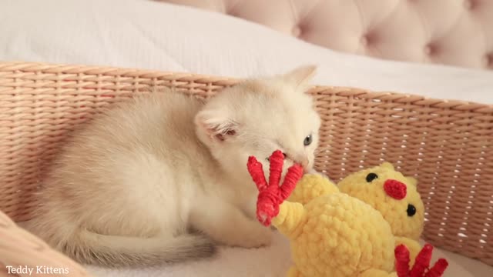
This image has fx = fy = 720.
For my lab report, what is the width of the white kitten at 173,173? Report lengths in m. Digits only. Answer: 0.114
What depth would a depth sensor at the camera report for the white kitten at 173,173? Report lengths in m. Digits only. Answer: 0.476
